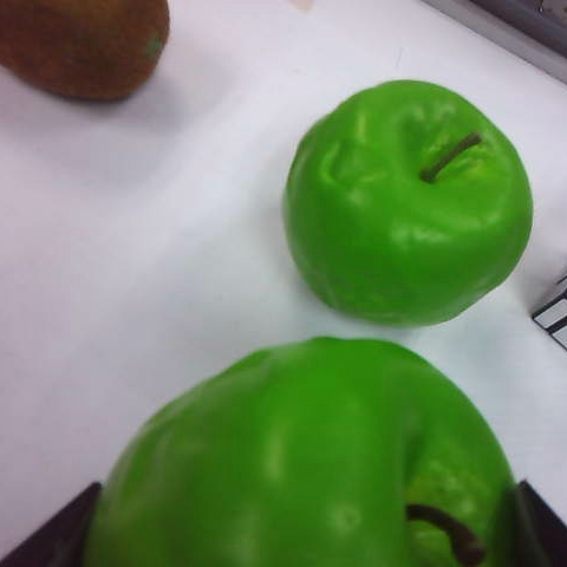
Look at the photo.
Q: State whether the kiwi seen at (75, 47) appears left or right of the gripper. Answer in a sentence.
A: To bring the tool in line with the kiwi seen at (75, 47), nudge it left.
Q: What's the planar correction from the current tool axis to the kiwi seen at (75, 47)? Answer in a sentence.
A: To center the kiwi seen at (75, 47) on the tool axis, the gripper moves 3.5 in left and 2.1 in up.
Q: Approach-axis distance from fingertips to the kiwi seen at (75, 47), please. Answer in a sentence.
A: The approach-axis offset between the TCP and the kiwi seen at (75, 47) is 5.1 in.
